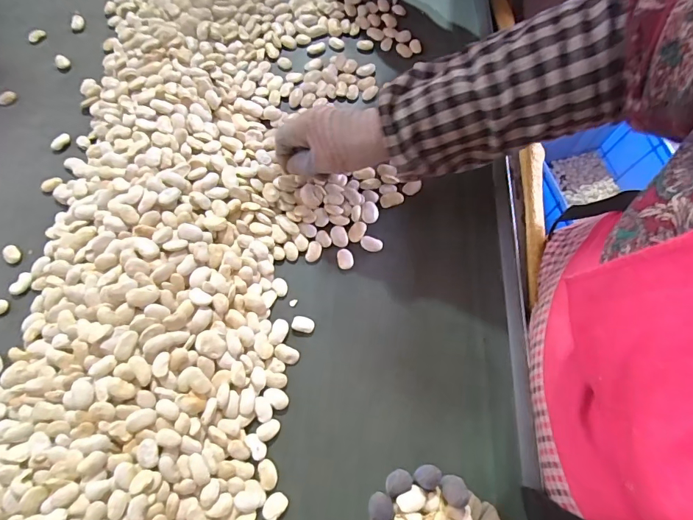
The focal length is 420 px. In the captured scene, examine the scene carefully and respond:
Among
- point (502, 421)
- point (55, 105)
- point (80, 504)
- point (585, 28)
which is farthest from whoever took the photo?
point (55, 105)

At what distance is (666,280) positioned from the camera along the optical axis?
7.95 inches

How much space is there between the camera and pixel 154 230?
17.57 inches

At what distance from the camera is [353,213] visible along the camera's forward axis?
48.8cm

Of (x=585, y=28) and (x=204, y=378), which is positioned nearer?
(x=585, y=28)

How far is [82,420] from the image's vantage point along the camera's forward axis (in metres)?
0.380

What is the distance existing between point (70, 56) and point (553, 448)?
2.414 feet

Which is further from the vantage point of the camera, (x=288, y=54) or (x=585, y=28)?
(x=288, y=54)

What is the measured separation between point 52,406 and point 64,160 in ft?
0.972

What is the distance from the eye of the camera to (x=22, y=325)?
17.24 inches

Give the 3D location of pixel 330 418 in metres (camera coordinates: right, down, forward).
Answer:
(-0.016, 0.157, 0.418)

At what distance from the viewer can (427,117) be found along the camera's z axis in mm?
374

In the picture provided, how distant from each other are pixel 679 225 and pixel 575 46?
7.21 inches

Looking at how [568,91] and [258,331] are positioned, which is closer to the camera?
[568,91]

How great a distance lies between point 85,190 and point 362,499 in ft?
1.455

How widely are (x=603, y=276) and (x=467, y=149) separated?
0.641 feet

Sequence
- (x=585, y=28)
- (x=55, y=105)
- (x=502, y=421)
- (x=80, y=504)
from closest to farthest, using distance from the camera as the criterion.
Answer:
(x=585, y=28) → (x=80, y=504) → (x=502, y=421) → (x=55, y=105)

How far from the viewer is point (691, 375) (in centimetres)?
18.5

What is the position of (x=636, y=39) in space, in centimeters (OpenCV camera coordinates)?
(19.8, -15.0, 28.8)

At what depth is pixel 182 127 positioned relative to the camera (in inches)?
19.86

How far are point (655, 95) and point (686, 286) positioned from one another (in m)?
0.155

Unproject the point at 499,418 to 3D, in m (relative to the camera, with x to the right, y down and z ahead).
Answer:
(0.150, 0.156, 0.415)

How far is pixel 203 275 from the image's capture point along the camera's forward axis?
0.442 meters
